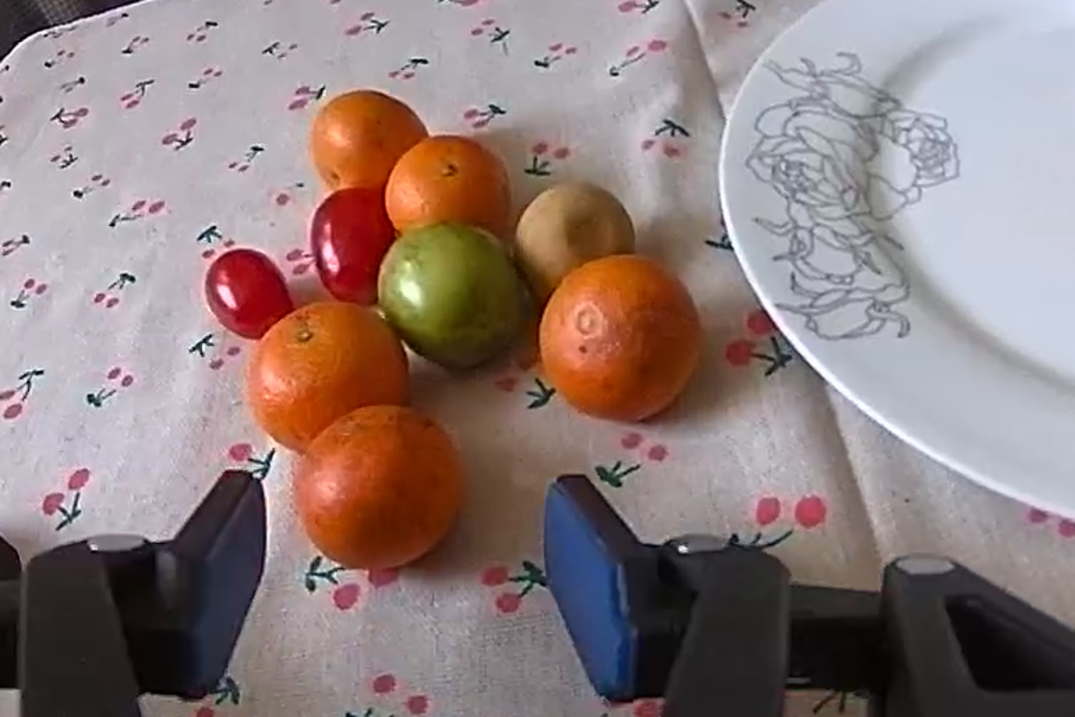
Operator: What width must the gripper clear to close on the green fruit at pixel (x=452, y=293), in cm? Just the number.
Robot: 2.8
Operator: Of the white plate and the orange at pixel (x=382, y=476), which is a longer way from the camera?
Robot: white plate
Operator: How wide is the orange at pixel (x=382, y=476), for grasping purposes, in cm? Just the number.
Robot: 3.0
